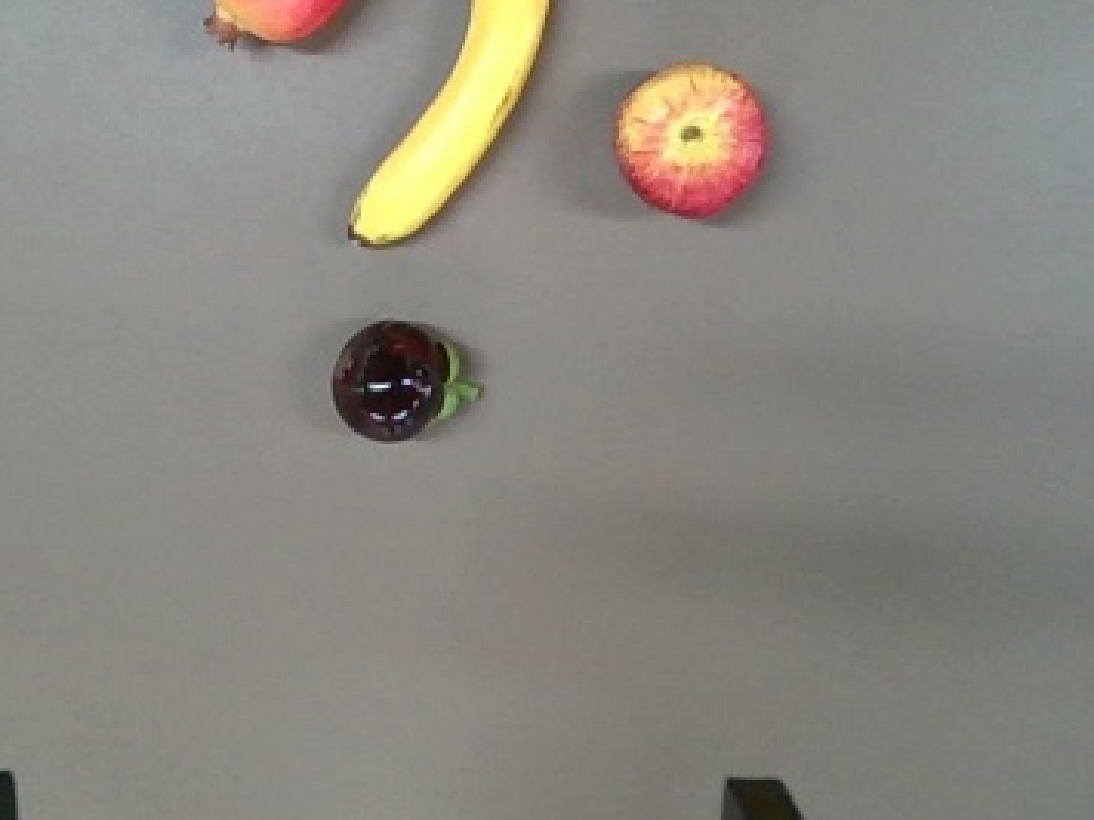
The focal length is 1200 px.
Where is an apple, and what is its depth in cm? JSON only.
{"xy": [688, 137], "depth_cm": 54.6}
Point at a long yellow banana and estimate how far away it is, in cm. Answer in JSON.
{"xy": [473, 53], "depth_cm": 57.5}
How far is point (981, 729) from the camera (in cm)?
64.9
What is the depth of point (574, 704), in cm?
66.7
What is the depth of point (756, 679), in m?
0.655
